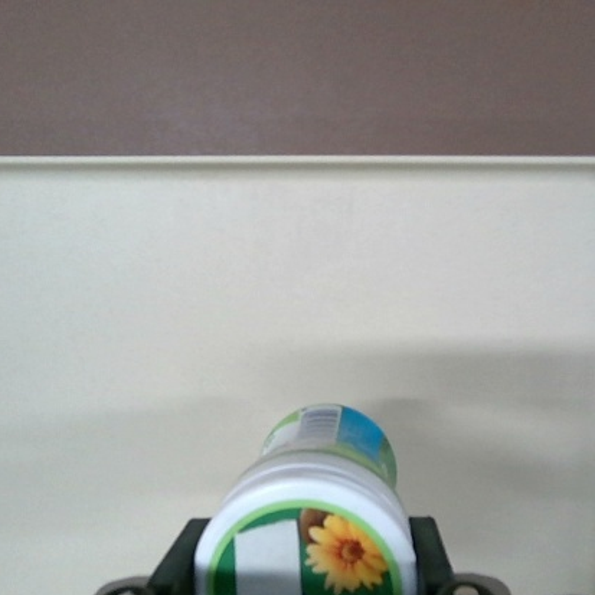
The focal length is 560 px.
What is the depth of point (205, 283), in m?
0.278
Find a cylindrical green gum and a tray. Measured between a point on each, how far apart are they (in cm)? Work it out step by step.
Cylindrical green gum: pixel (307, 584), depth ≈ 12.9 cm
Tray: pixel (55, 317), depth ≈ 28.2 cm
Difference in the image plane ≈ 15.7 cm
Depth difference = 28.2 − 12.9 = 15.3 cm
Straight-line distance = √(difference in the image plane² + depth difference²) = √(15.7² + 15.3²) = 21.9 cm
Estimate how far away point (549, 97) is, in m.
0.263
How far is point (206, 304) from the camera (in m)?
0.280
